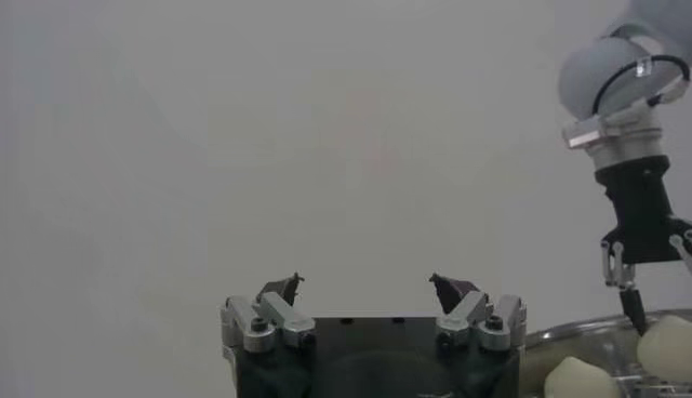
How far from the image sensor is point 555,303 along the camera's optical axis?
65.0cm

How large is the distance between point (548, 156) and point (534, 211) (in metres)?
0.106

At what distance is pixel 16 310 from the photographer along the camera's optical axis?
532 millimetres

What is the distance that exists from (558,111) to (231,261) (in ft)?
2.087

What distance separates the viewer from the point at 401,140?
0.635 m

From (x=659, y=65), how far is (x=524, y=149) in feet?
1.039

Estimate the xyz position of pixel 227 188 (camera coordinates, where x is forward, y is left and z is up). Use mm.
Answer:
(585, 198, 19)

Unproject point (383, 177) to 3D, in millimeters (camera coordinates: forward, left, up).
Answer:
(627, -62, 40)

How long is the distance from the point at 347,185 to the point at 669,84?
1.393 feet

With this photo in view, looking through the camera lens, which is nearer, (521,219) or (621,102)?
(621,102)

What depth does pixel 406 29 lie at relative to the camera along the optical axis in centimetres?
64.2

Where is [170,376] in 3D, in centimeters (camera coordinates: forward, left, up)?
(55.0, 27.7, -27.5)

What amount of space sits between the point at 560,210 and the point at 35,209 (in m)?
0.883

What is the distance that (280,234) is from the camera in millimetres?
592

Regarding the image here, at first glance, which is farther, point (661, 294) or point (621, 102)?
point (661, 294)

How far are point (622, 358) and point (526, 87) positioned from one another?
0.459m

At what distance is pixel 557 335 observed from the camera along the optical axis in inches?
17.82

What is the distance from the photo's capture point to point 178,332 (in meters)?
0.558

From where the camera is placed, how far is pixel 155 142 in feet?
1.887

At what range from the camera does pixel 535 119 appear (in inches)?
25.78

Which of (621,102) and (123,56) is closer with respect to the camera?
(621,102)
